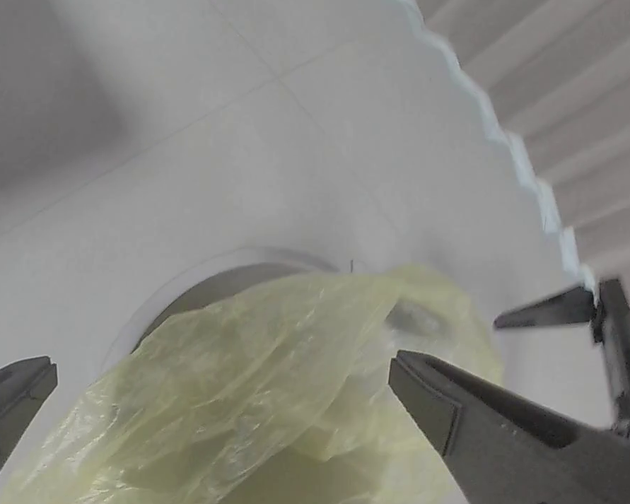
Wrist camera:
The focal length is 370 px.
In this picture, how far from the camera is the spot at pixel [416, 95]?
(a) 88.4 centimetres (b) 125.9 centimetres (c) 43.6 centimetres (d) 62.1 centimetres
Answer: (a) 88.4 centimetres
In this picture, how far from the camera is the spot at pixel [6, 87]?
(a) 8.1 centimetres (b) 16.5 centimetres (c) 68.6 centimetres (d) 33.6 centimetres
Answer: (d) 33.6 centimetres
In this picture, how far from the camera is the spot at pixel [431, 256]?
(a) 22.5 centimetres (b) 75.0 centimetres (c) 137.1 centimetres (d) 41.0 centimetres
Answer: (b) 75.0 centimetres
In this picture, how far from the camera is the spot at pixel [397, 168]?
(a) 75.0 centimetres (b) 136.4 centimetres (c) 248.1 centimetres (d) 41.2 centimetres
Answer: (a) 75.0 centimetres
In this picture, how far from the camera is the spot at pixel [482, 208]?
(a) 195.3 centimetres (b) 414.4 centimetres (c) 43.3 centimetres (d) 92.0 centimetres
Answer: (d) 92.0 centimetres
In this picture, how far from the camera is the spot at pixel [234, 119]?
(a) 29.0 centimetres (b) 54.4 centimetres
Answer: (b) 54.4 centimetres
